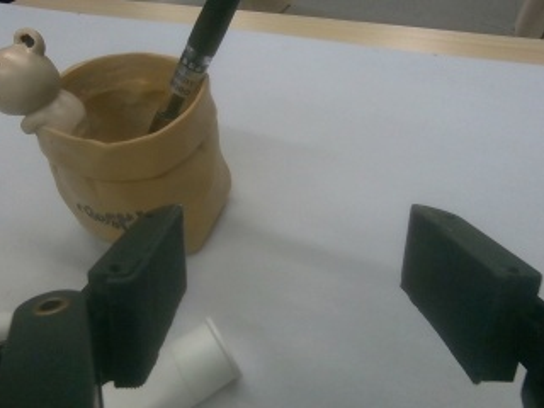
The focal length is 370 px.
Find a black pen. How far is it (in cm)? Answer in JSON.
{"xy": [215, 19], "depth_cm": 14.4}
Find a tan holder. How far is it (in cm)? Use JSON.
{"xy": [126, 172], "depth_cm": 14.3}
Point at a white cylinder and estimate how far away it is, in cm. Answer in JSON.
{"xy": [196, 368], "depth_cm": 13.9}
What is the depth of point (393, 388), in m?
0.14
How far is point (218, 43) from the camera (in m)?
0.15
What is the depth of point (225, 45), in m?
0.35
